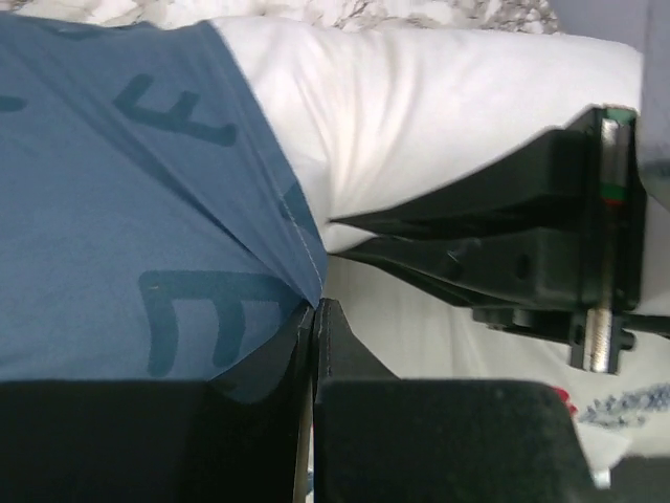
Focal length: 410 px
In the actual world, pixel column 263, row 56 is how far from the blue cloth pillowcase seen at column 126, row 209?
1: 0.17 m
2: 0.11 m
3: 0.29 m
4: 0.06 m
2
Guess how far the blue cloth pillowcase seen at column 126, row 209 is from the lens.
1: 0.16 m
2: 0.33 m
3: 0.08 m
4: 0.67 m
1
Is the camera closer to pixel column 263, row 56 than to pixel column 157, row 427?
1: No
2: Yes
1
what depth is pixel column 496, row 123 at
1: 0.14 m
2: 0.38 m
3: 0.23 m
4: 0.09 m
3
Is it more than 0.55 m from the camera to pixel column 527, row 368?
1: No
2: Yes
1
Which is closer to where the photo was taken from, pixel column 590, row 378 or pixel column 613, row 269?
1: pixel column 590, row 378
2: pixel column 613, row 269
2
